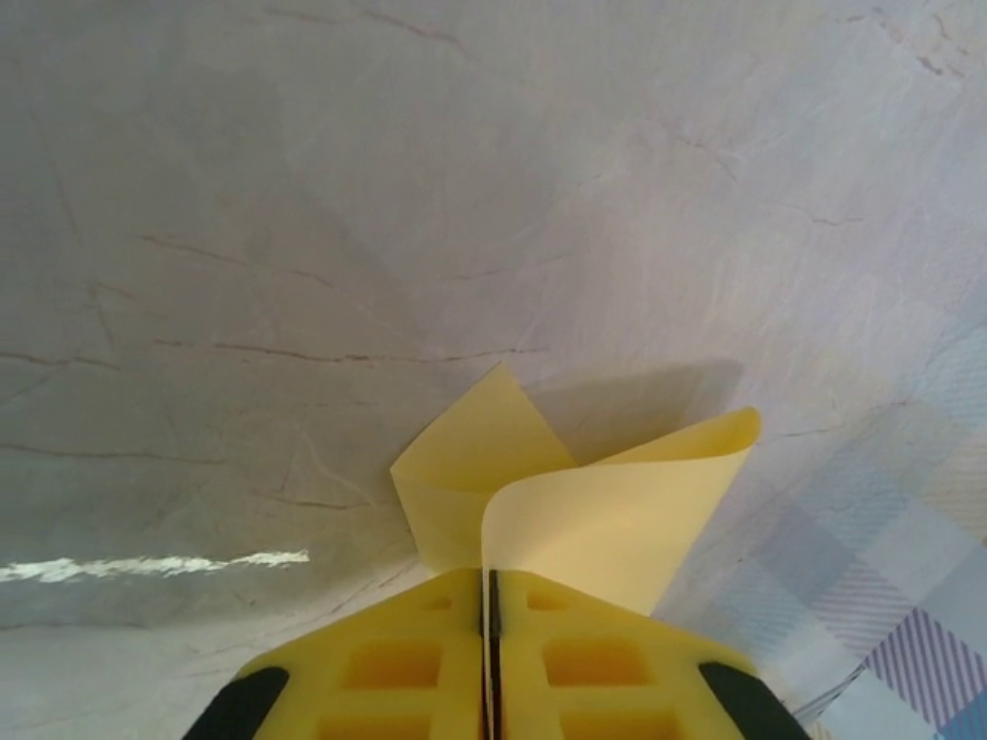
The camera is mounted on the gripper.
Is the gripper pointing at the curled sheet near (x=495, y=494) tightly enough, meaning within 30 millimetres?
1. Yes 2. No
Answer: 1.
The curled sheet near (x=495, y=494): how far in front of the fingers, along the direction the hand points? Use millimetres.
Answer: 5 millimetres
